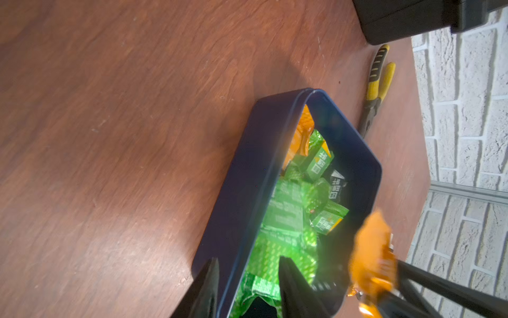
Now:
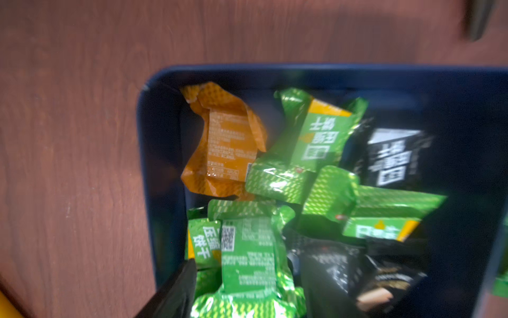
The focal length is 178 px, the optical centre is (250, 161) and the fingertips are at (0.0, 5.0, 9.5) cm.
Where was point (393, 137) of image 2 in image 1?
[338, 176]
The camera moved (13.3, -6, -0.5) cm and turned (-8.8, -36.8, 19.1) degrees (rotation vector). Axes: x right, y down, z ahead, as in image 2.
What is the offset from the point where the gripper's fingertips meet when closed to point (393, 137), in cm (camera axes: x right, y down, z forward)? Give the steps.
Same point in image 1: (338, 176)
Lens distortion: small
Without the rotation = (338, 176) rotated by (8.8, 36.8, -19.1) degrees = (597, 56)
Shift in x = 597 - 393 = 204 px
Pixels from centre = 597 - 250 = 347 px
Depth = (focal length × move right - pixels from centre × move ahead) / shift = (178 × 13.3 - 347 × (-0.5)) / 204 = (2367.4 - (-173.5)) / 204 = 2540.9 / 204 = 12.5 cm
Right of the camera = (x - centre x) × depth / focal length = (393 - 250) × 12.5 / 178 = 10.0 cm
Down from the camera = (y - centre y) × depth / focal length = (137 - 161) × 12.5 / 178 = -1.7 cm
From the fingertips = (right, down, depth) - fingertips = (10.0, -1.7, 12.5) - (0.0, 5.0, 9.5) = (10.0, -6.7, 3.0) cm
Between the fingers? no
